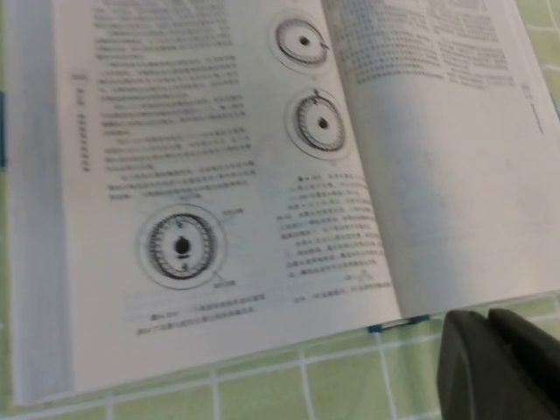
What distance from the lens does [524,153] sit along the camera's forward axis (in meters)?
0.40

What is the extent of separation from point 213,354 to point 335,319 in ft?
0.21

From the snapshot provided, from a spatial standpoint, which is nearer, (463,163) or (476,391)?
(476,391)

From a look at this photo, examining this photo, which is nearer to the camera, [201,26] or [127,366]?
[127,366]

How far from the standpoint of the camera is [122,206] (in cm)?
27.5

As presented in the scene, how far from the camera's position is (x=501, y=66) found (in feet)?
1.44

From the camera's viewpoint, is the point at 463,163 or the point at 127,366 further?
the point at 463,163

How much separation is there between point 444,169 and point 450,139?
0.03 meters

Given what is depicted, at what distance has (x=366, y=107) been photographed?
351mm

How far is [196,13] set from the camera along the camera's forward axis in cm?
33.8

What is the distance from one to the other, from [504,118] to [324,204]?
192 millimetres

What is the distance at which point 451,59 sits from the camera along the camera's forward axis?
0.41 metres

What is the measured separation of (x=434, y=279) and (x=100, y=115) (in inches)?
8.31

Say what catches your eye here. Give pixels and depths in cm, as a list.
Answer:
- book (220, 175): 29.5 cm

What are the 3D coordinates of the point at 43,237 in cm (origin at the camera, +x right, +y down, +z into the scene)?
(-11.5, 1.0, 26.3)

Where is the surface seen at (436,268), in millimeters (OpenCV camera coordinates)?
(94, 30, 312)

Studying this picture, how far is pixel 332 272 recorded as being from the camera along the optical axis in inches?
11.20

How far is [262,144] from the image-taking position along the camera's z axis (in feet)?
1.01
